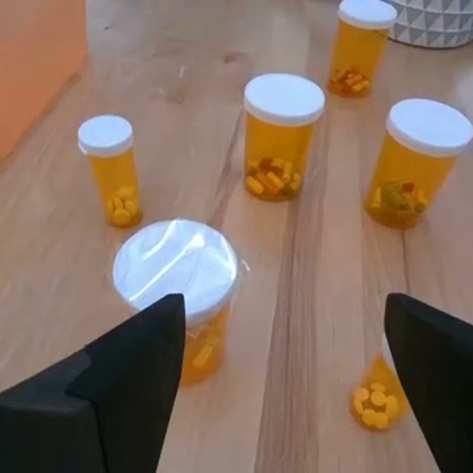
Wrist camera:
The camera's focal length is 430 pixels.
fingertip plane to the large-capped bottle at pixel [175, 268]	0.043 metres
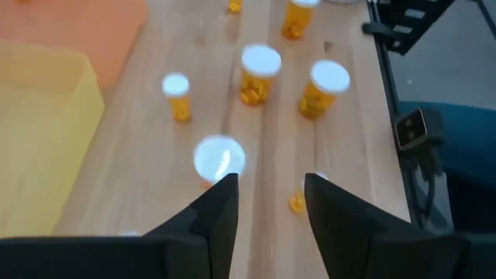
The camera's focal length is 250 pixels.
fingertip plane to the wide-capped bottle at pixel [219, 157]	0.105 metres
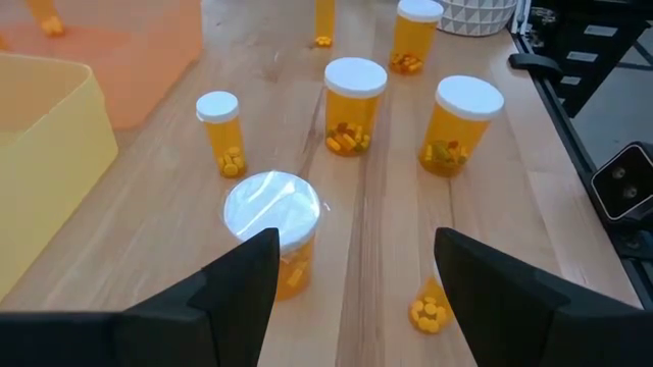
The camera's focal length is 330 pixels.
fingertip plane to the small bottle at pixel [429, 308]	0.055 metres
